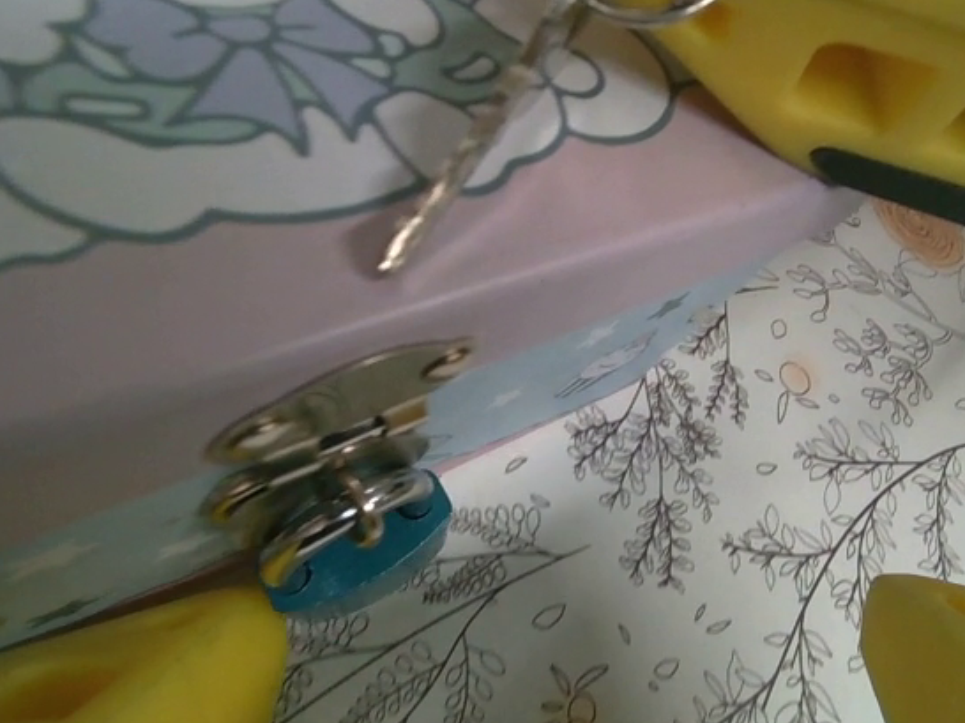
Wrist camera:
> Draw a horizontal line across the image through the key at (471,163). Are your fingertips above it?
No.
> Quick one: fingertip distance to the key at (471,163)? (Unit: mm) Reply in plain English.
64 millimetres, roughly.
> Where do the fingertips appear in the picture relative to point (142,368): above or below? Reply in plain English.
The fingertips appear below point (142,368) in the picture.
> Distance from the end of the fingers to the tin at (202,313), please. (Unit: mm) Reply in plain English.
I'd put it at 67 millimetres.
